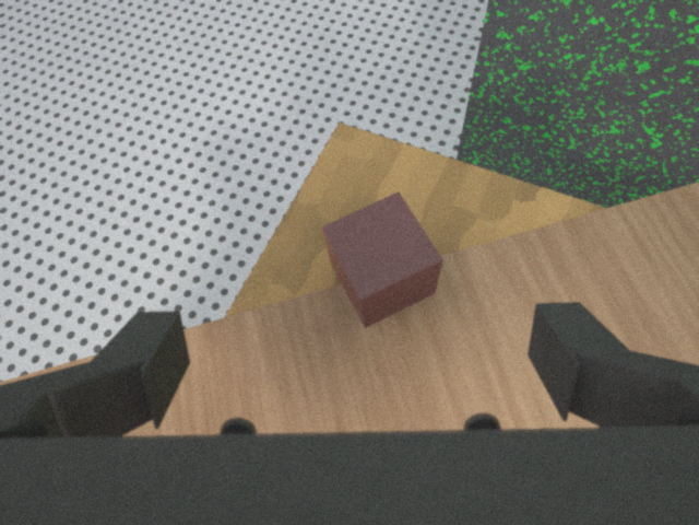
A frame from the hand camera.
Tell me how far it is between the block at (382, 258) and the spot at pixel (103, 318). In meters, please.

About 0.913 meters

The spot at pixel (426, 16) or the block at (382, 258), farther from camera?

The spot at pixel (426, 16)

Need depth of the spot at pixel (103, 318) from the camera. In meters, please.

About 0.928 meters

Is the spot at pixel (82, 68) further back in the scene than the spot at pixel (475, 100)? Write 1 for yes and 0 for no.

1

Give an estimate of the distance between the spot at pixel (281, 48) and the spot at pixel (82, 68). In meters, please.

About 0.506 meters

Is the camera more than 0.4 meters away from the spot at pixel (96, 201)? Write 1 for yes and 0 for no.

1

